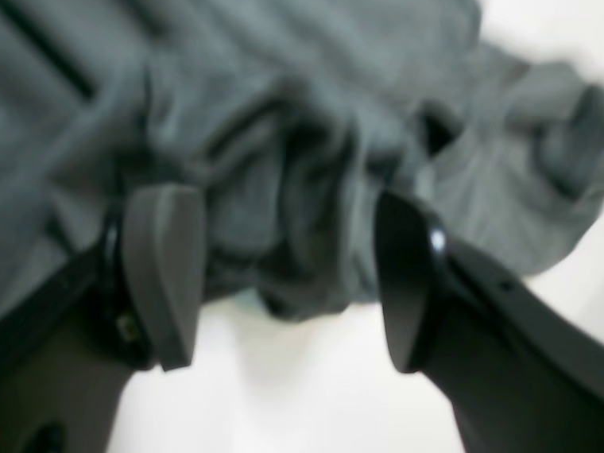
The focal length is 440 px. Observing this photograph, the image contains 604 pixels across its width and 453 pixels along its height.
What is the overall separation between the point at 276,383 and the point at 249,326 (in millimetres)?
41

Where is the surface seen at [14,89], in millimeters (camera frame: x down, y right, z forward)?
(-54, -114, 171)

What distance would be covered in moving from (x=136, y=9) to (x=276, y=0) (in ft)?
0.241

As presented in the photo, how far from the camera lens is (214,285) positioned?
0.684ft

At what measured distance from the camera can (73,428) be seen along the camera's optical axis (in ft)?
0.239

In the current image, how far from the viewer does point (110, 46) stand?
0.189m

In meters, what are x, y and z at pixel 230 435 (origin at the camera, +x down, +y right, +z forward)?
(0.117, -0.040, 0.236)

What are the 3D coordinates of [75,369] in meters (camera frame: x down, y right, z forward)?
(0.025, -0.039, 0.073)

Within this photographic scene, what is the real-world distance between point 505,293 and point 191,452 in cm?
20.8

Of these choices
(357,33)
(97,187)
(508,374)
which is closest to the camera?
(508,374)

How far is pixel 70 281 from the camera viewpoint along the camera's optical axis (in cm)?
7.9

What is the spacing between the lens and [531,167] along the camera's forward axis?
13.02 inches

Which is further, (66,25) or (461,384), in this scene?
(66,25)

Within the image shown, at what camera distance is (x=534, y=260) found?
1.127 feet

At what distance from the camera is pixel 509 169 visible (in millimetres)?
321

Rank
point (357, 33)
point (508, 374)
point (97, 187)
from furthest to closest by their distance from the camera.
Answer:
point (357, 33), point (97, 187), point (508, 374)

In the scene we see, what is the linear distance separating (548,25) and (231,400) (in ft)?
1.100

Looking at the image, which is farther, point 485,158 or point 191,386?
point 485,158

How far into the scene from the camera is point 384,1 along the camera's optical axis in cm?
26.4

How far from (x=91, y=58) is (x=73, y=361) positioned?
0.502 feet

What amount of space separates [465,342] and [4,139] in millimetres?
182

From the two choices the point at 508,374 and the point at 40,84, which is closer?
the point at 508,374

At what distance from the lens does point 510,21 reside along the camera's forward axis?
0.308m
